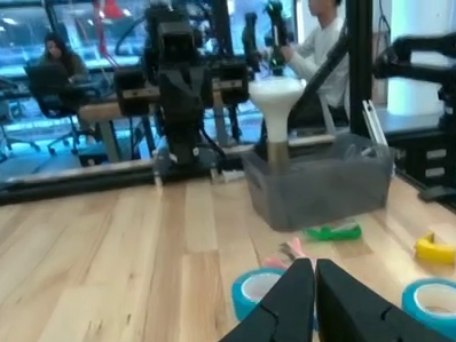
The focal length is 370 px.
Operator: I want to know the distance between the gripper fingertips and the tape roll near [440, 310].
Robot: 239 millimetres
